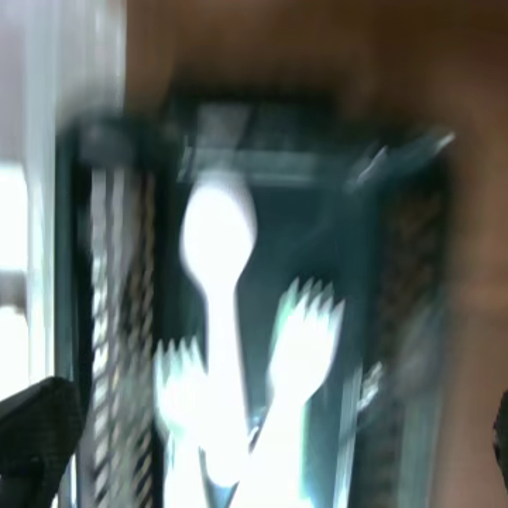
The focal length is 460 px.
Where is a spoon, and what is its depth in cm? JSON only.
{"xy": [220, 218], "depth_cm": 22.0}
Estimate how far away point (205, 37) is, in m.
0.21
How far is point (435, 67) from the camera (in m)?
0.21
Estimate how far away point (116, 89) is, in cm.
21.4
